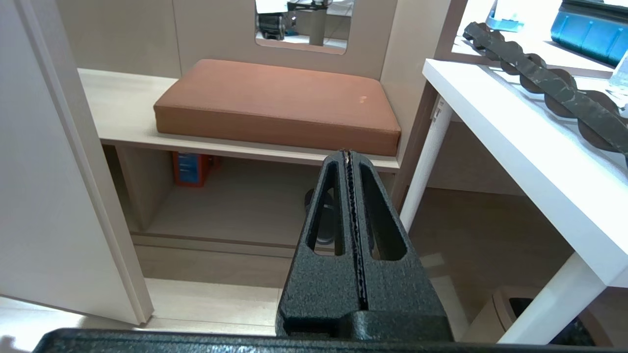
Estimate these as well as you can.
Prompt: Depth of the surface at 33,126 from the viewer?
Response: ~52.2 cm

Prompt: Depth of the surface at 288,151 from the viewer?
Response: ~88.0 cm

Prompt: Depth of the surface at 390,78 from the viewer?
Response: ~106.0 cm

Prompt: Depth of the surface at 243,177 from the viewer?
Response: ~129.3 cm

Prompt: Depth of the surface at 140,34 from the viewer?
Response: ~112.4 cm

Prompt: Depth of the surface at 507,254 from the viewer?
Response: ~121.8 cm

